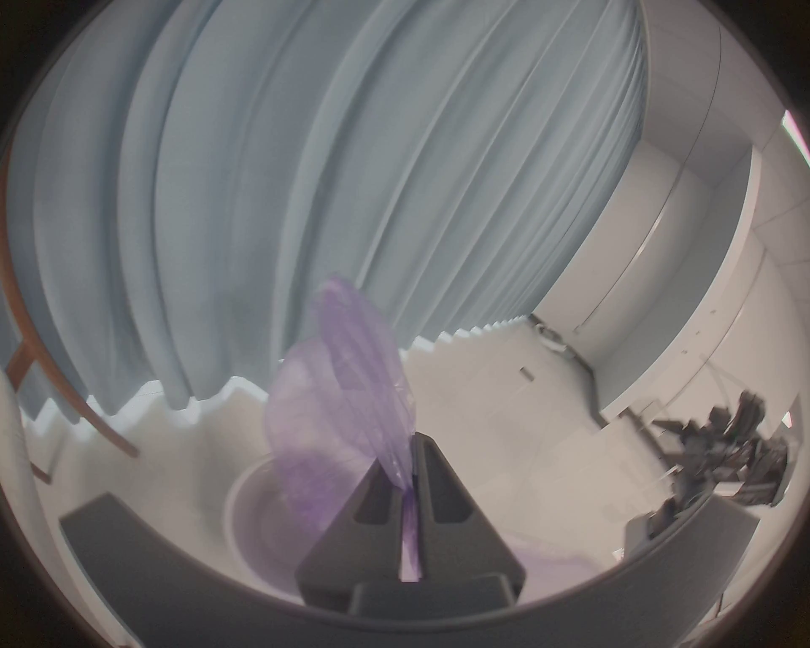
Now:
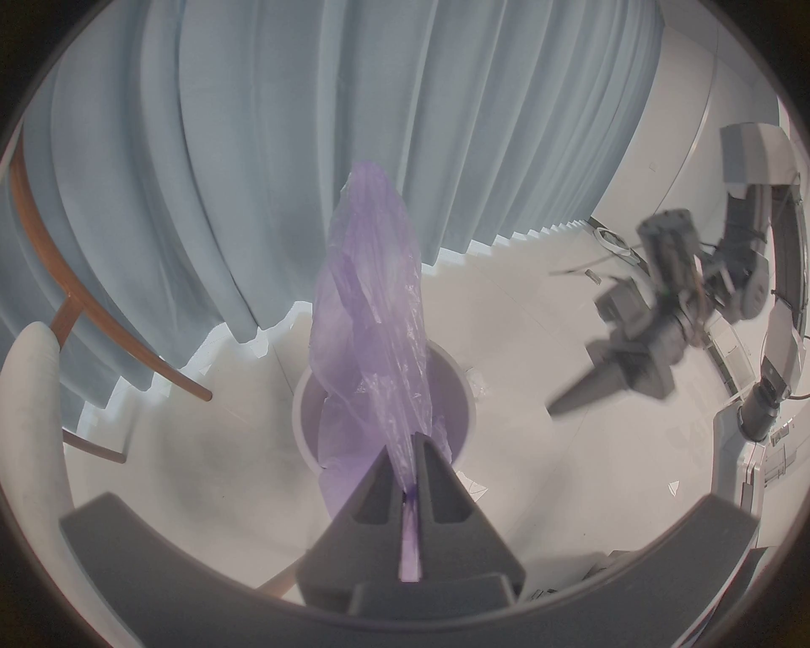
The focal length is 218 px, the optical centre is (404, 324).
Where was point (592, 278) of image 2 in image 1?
[526, 374]
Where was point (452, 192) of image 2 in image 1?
[403, 299]
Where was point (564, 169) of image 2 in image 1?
[513, 276]
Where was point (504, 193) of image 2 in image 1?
[453, 298]
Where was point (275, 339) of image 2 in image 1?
[207, 410]
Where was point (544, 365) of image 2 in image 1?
[468, 465]
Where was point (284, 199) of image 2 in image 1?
[241, 288]
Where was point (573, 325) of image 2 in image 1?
[501, 424]
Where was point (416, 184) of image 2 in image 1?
[372, 287]
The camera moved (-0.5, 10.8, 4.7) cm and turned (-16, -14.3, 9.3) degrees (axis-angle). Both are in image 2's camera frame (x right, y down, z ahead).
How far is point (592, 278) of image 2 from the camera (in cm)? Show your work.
Match in image 1: (526, 374)
Lens distortion: too large to triangulate
Depth by eye ≈ 104.1 cm
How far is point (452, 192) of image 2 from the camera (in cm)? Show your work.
Match in image 1: (403, 299)
Lens distortion: too large to triangulate
Depth by eye ≈ 55.0 cm
